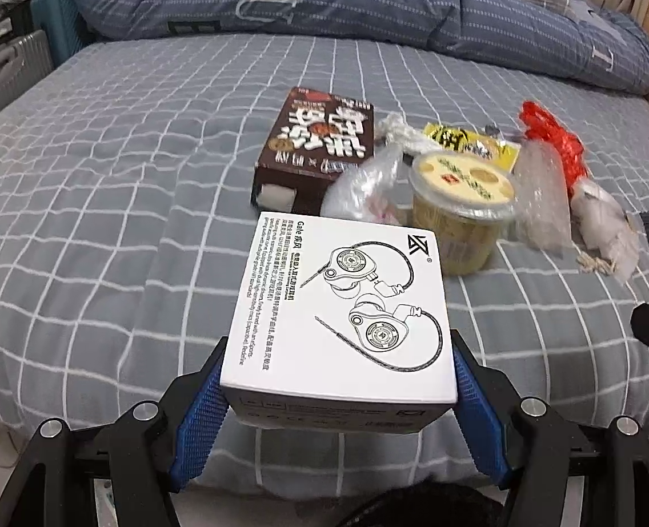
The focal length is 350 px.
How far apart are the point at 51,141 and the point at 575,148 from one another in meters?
0.694

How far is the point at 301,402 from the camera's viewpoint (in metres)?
0.093

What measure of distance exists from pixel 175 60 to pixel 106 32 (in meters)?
0.435

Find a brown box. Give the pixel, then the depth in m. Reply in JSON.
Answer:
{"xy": [317, 144], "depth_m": 0.280}

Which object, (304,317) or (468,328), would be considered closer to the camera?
(304,317)

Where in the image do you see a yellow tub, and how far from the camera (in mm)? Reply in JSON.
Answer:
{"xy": [460, 206], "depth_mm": 211}

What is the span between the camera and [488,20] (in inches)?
25.17

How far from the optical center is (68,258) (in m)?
0.238

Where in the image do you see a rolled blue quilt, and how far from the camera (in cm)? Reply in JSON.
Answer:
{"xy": [369, 12], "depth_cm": 65.7}

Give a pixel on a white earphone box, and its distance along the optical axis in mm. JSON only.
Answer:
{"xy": [340, 309], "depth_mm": 108}

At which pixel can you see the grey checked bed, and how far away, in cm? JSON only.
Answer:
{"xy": [83, 224], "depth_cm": 26.2}

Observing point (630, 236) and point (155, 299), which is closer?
point (155, 299)

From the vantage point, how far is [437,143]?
335 millimetres

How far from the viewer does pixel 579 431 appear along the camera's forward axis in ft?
0.203

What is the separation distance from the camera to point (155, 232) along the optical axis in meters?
0.265

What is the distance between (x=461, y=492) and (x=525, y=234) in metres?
0.331

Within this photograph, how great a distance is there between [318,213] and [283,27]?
2.293 ft

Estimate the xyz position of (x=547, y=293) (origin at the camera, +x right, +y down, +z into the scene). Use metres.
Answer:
(0.176, 0.025, 0.238)

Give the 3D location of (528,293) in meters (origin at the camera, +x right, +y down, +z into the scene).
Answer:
(0.157, 0.024, 0.237)

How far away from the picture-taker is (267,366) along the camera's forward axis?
0.308 feet

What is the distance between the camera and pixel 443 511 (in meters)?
0.375
